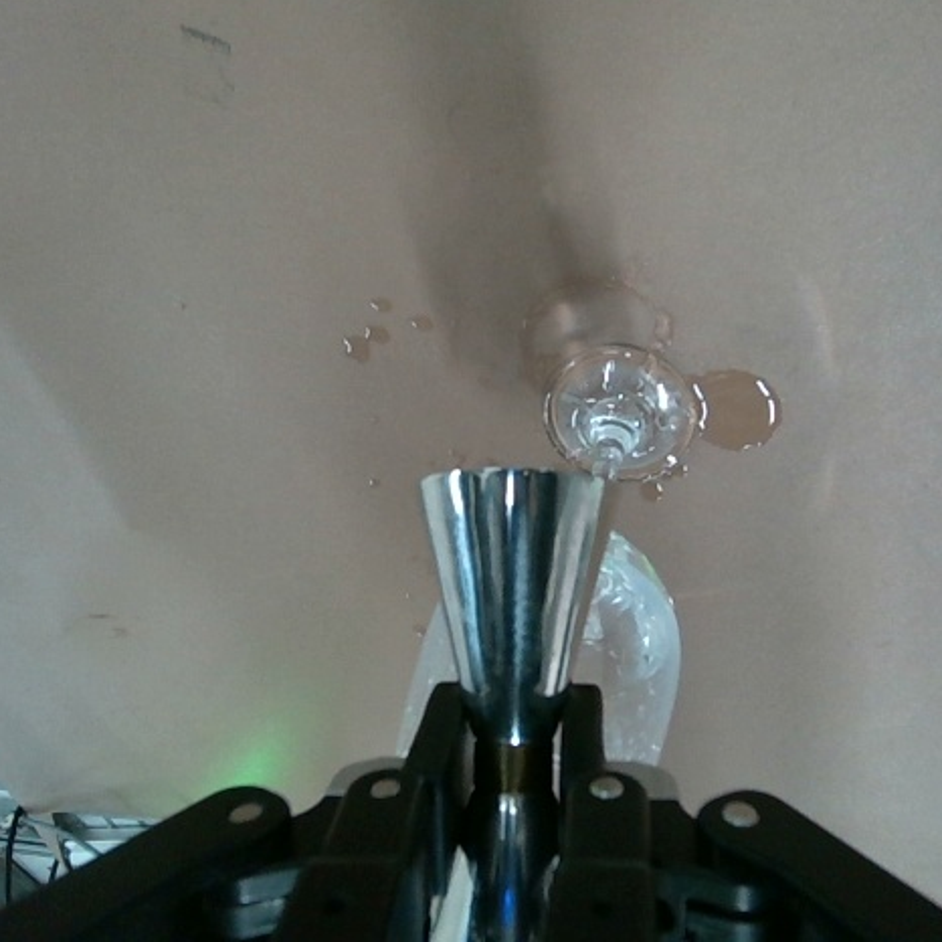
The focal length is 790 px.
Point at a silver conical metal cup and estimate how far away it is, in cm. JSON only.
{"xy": [514, 532], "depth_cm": 14.4}
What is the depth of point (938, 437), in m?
0.325
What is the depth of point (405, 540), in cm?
42.3
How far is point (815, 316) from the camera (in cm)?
30.6
